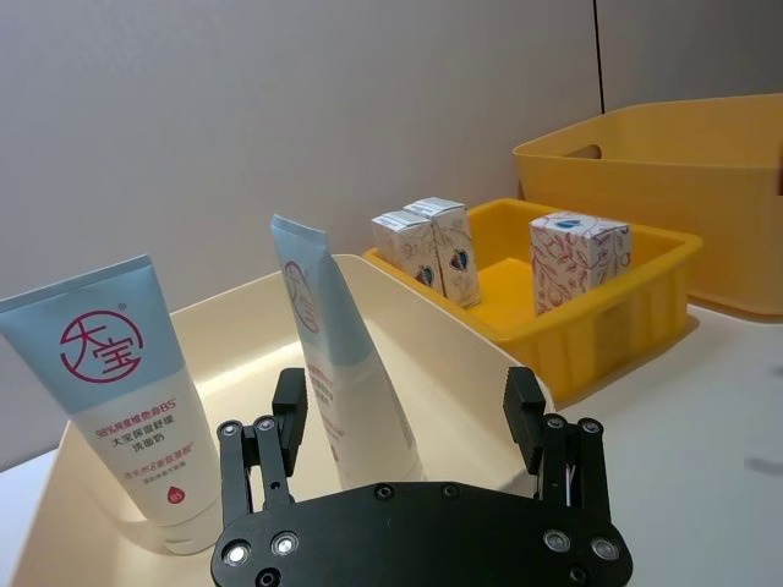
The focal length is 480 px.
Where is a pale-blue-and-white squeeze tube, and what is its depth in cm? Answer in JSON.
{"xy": [365, 422], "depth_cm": 23.9}
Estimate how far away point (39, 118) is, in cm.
36.7
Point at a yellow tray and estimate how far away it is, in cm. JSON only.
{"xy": [91, 538], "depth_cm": 27.2}
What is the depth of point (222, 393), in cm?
44.8
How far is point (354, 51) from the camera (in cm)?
44.3
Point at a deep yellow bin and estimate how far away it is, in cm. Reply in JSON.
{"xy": [667, 182], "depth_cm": 35.4}
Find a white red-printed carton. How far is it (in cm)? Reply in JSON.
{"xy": [580, 251], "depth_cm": 31.0}
